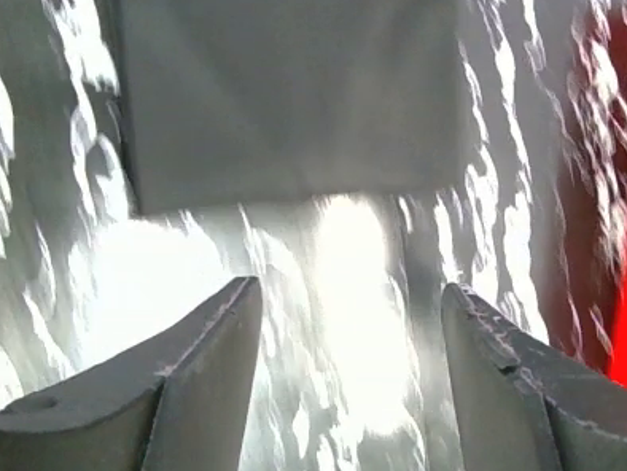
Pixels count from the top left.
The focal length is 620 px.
Q: How far in front of the tool tip does the black cloth at 290,70 sit along the approach axis, ignoring sideways offset?
A: 24.9 centimetres.
Q: Should the TCP slide left or right to align with the black cloth at 290,70?
A: Left.
